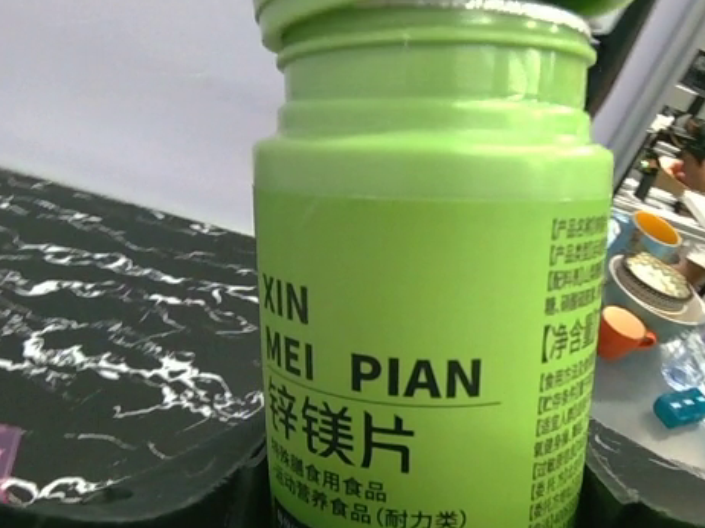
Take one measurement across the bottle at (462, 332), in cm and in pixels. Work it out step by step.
Real size ≈ 4.4 cm
Edges: (263, 332), (597, 332)
Size in pixels = 597 - 263 = 334 px
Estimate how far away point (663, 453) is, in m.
0.699
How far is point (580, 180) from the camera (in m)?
0.069
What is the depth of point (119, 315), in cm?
57.3
